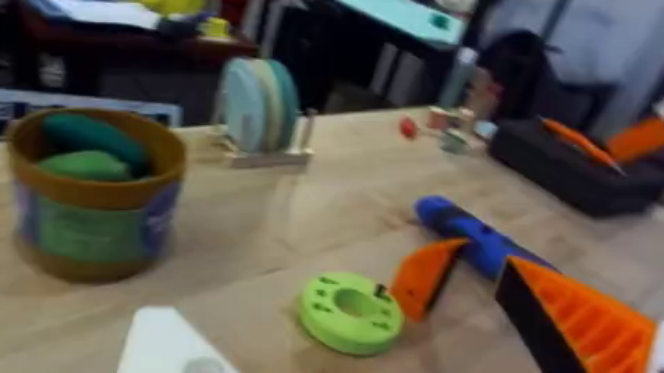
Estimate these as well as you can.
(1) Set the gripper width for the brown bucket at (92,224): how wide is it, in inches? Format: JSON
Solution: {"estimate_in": 4.7}
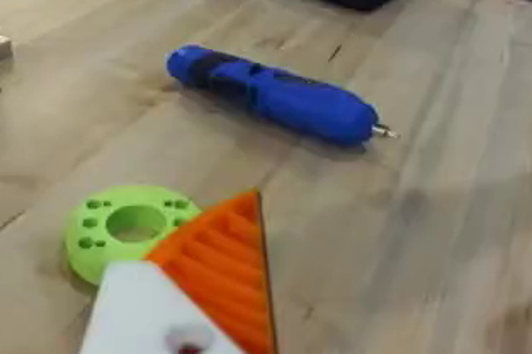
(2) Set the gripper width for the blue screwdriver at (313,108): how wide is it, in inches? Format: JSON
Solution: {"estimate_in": 1.7}
